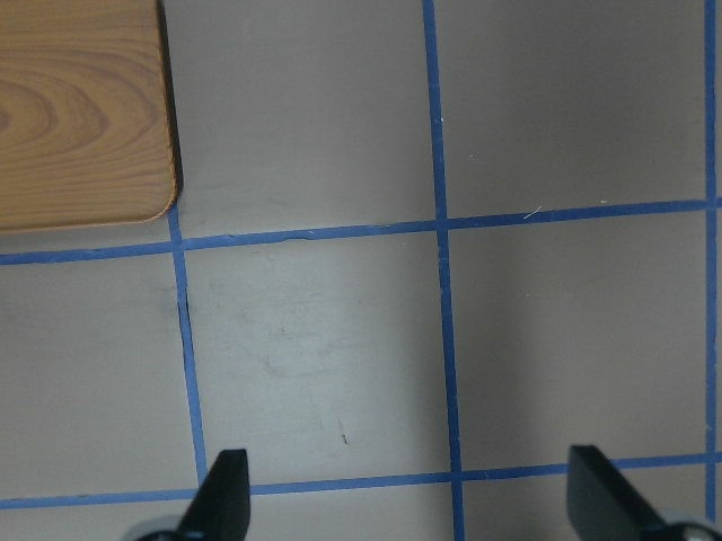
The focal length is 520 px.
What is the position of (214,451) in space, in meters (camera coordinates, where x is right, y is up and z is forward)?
(-0.144, -0.173, 0.496)

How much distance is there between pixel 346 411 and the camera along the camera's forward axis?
0.490 meters

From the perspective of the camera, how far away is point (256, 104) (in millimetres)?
461

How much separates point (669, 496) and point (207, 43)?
59.8 centimetres

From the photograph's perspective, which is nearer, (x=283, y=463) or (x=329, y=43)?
(x=329, y=43)

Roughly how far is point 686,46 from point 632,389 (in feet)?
1.014

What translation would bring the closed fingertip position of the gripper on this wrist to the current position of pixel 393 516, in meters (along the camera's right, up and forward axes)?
(0.014, -0.179, 0.340)

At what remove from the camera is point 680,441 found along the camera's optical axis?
1.605 feet

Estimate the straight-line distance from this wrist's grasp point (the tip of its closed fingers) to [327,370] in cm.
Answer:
33.1

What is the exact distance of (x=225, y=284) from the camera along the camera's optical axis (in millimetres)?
479

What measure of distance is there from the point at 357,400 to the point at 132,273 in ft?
0.782

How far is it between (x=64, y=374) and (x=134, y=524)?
16.1 cm

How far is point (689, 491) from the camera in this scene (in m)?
0.494

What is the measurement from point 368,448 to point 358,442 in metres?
0.011

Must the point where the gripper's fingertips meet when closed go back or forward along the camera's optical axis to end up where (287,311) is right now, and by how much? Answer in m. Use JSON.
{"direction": "forward", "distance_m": 0.320}

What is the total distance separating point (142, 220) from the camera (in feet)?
1.516

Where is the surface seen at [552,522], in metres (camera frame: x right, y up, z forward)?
(0.179, -0.243, 0.499)

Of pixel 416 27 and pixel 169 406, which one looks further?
pixel 169 406

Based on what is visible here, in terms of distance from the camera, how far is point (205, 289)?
1.573 feet

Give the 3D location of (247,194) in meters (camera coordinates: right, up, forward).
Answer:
(-0.106, 0.068, 0.470)

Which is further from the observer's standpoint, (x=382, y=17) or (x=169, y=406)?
(x=169, y=406)

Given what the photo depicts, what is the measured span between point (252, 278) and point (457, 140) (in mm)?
223

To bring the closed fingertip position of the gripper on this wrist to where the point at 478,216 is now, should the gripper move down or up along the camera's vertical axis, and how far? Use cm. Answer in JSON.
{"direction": "up", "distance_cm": 10.6}

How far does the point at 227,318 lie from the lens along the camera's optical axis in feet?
1.582

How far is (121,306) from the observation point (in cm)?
48.2
